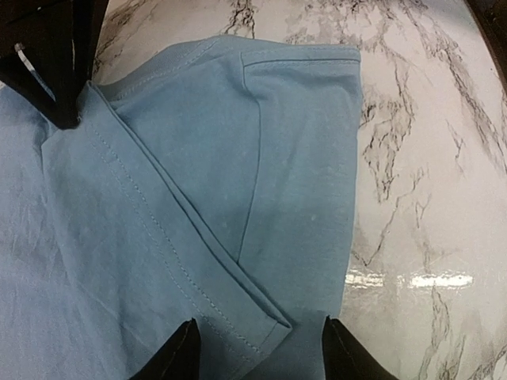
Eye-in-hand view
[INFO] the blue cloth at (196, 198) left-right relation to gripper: left
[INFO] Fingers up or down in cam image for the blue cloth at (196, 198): up
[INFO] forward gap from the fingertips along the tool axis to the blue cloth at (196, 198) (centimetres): 4.6
